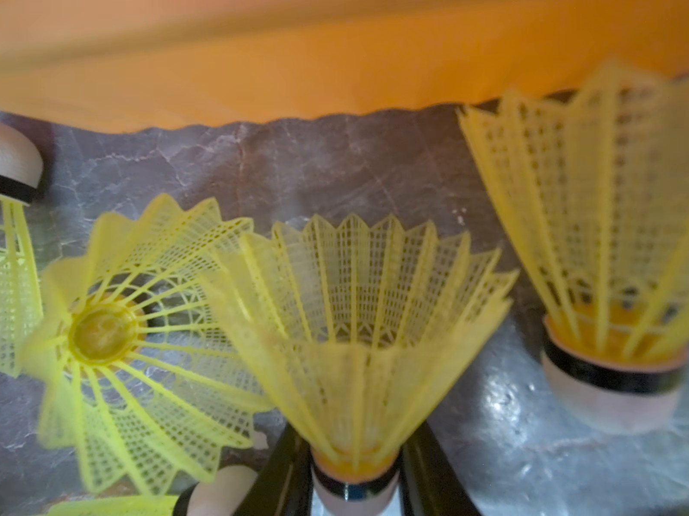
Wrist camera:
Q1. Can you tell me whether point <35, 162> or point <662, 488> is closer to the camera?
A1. Of the two, point <35, 162> and point <662, 488>, the one nearest the camera is point <662, 488>.

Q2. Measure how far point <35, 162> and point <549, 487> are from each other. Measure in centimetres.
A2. distance from point <35, 162> to point <549, 487> is roughly 20.7cm

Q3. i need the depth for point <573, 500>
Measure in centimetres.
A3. From the lens, point <573, 500> is about 8.9cm away.

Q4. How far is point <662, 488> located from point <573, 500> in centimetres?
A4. The Euclidean distance from point <662, 488> to point <573, 500> measures 2.5cm.

